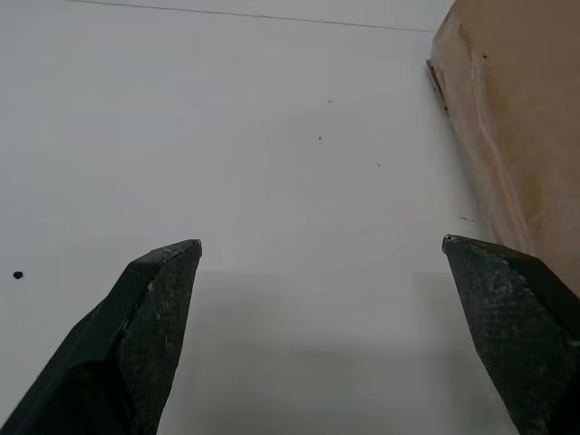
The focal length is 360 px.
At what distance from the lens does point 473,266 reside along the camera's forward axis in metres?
0.09

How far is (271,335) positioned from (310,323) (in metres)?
0.01

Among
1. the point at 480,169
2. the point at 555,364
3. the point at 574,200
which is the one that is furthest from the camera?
the point at 480,169

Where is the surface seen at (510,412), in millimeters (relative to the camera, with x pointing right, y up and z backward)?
(46, -40, -71)

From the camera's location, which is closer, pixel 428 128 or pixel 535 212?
pixel 535 212

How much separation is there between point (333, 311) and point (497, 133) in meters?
0.09

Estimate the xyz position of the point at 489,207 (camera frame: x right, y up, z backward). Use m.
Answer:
(0.075, 0.003, -0.130)

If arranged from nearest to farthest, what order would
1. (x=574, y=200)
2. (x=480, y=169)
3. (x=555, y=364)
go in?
(x=555, y=364)
(x=574, y=200)
(x=480, y=169)

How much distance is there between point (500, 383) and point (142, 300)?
0.245 ft

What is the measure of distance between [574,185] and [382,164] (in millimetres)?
74

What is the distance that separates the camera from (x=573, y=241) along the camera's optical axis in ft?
0.32

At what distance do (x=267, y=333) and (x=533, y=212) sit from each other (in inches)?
3.53

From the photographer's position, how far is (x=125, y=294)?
6.7 centimetres

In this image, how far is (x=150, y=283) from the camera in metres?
0.07

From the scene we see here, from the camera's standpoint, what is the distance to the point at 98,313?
0.06 metres

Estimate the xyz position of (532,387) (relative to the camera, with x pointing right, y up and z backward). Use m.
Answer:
(0.046, -0.032, -0.066)

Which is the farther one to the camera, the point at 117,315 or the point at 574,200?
the point at 574,200

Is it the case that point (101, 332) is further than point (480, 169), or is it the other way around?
point (480, 169)

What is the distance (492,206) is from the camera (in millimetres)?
129

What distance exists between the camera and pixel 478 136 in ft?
0.47

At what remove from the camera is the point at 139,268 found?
0.07m

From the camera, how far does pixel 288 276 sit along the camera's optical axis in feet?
0.40

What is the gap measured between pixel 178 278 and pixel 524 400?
0.08 metres
